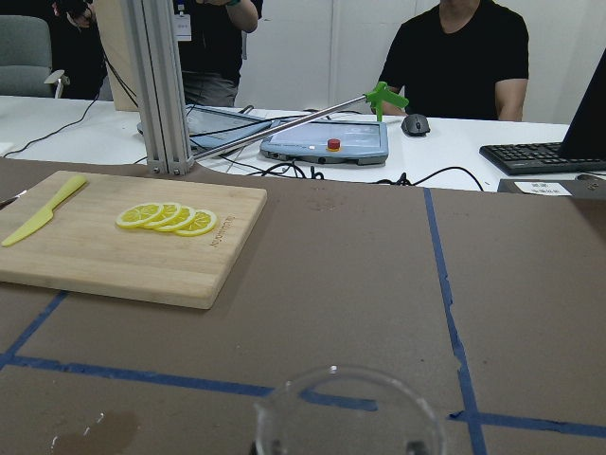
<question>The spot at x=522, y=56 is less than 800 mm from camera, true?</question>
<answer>No.</answer>
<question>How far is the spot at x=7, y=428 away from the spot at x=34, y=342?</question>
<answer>88 mm.</answer>
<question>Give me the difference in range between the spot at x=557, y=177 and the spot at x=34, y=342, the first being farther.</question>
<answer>540 mm.</answer>
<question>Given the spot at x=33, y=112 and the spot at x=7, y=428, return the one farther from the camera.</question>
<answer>The spot at x=33, y=112.</answer>
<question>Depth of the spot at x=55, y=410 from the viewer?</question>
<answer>339 mm.</answer>
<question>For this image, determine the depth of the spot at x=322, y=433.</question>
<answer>319 mm.</answer>
